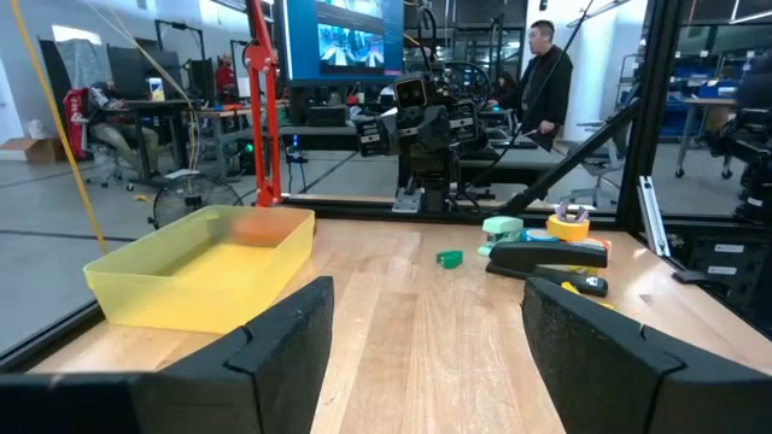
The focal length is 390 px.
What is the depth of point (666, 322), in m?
0.437
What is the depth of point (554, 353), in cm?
8.7
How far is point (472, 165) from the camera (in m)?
1.035
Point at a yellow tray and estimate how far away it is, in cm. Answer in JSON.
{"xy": [183, 281], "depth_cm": 39.2}
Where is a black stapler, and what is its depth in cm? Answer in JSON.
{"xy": [519, 258], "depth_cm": 53.8}
